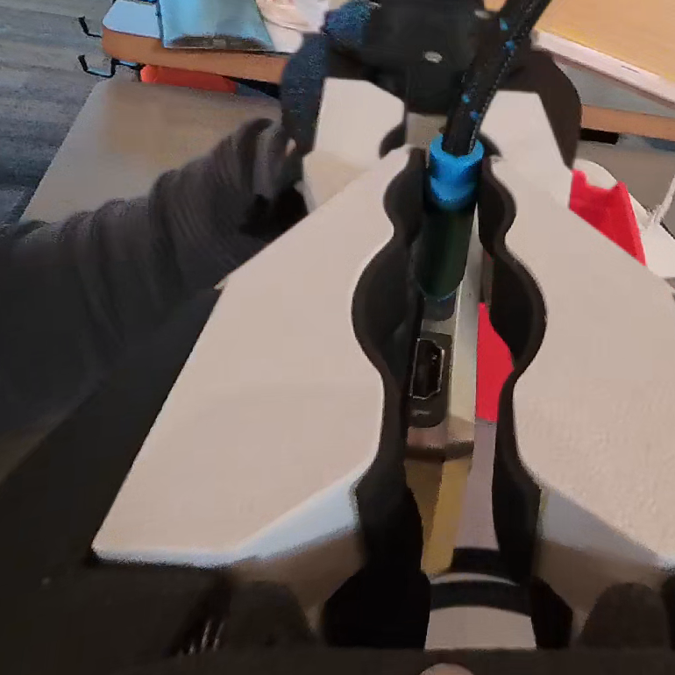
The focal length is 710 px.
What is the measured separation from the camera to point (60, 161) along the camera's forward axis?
0.639m

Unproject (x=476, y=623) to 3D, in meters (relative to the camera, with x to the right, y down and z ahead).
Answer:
(0.073, 0.139, 0.378)

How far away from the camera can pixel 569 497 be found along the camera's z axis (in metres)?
0.070

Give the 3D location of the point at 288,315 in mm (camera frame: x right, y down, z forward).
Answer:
(-6, -4, 95)

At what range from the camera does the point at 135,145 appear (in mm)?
674

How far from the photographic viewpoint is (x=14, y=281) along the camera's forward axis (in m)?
0.373

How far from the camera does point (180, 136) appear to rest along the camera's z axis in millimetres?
698

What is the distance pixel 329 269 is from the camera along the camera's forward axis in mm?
101

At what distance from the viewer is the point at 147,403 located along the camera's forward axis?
0.283 feet

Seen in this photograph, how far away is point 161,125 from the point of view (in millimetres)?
711

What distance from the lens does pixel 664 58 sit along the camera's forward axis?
558 millimetres
